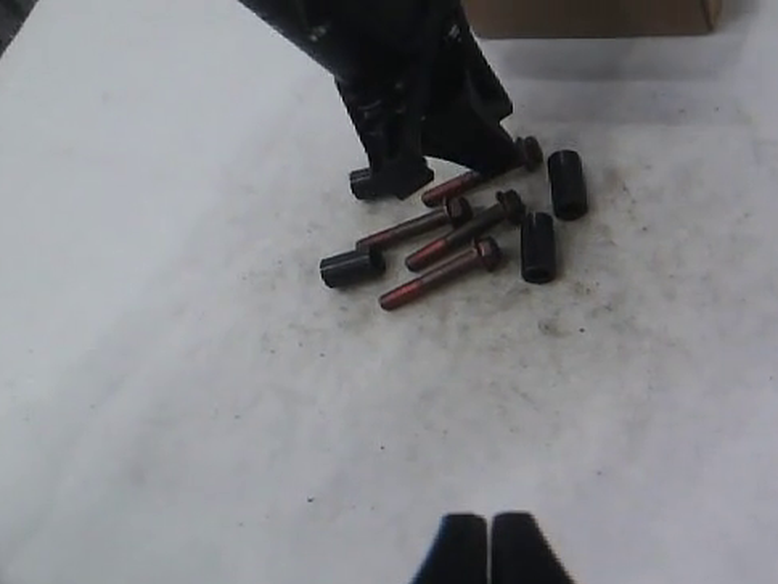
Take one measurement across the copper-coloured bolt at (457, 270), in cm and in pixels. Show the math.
True size ~ 7.3 cm
Edges: (390, 310), (499, 247)
Size in the image = sqrt((499 - 390)**2 + (310 - 247)**2) = 126 px
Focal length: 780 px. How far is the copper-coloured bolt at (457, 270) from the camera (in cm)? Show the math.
Depth = focal length * true size / size in the image = 780 * 7.3 / 126 = 45.2 cm
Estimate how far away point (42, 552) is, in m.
0.480
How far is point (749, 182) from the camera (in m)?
0.387
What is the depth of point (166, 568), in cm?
43.7
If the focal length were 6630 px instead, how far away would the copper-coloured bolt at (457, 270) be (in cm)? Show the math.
Depth = focal length * true size / size in the image = 6630 * 7.3 / 126 = 384.1 cm
